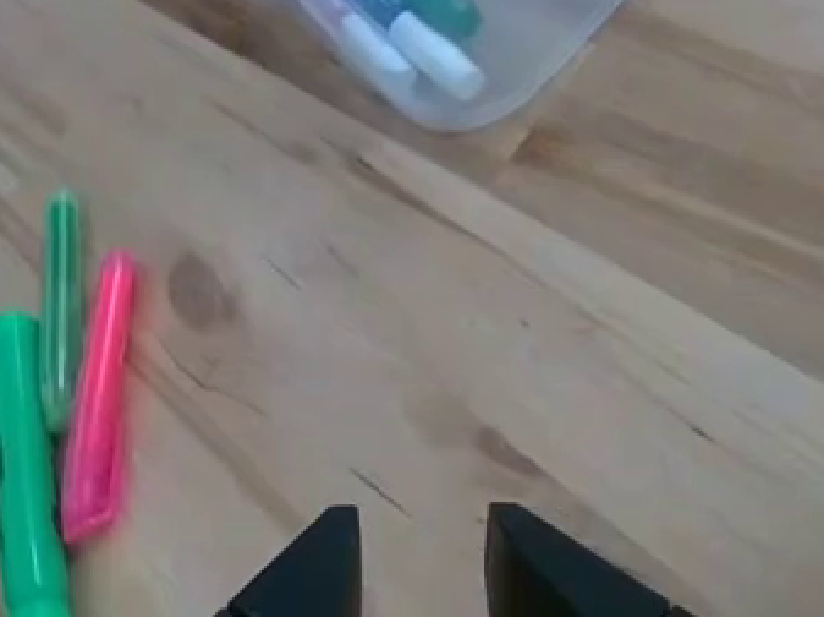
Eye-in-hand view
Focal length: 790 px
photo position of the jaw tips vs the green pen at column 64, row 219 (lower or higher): lower
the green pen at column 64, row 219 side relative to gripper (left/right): left
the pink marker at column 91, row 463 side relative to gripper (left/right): left
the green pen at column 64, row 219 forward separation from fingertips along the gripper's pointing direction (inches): 7
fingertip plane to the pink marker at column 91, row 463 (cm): 10
